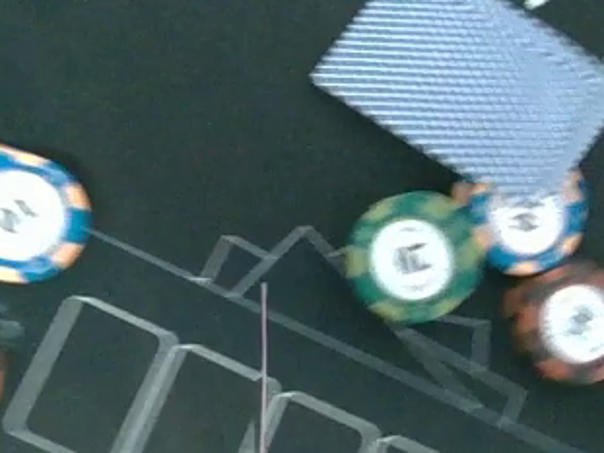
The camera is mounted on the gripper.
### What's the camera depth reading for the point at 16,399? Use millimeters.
217

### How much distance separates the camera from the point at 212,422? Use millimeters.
229

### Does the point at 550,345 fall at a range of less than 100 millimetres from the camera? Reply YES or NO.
NO

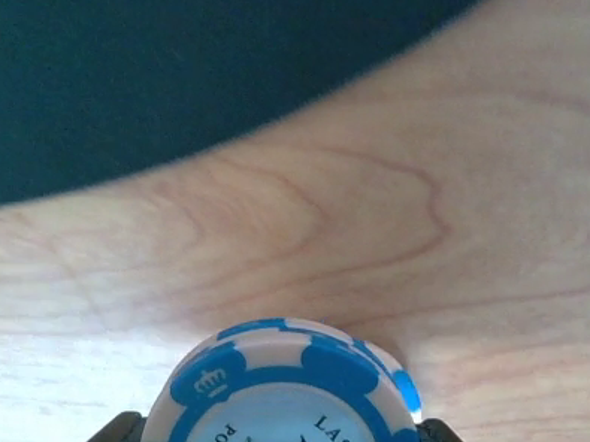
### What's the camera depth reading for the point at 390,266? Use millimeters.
140

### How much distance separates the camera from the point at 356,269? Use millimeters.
140

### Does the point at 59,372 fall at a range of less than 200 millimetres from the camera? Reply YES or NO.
YES

